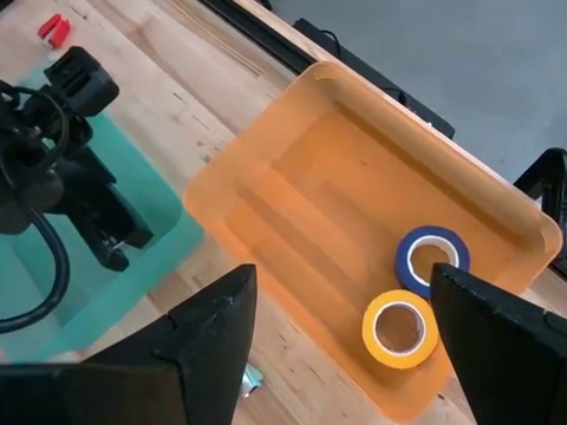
**Looking at this image, is the blue tape roll @ 438,236 placed to the right or the left of the orange tray @ 336,176?
(A) right
(B) left**
A

**Looking from the orange tray @ 336,176 in the image, is the yellow tape roll @ 406,359 up or down?
(A) down
(B) up**
A

**Does pushing the gripper 10 cm ahead make its fingertips undershoot the yellow tape roll @ 406,359?
(A) No
(B) Yes**
B

**As seen in the frame, should the blue tape roll @ 438,236 be carried up or down to reach the yellow tape roll @ 406,359?
(A) up
(B) down**
B

**left or right: the yellow tape roll @ 406,359 position relative to gripper in the image?
(A) left
(B) right**
B

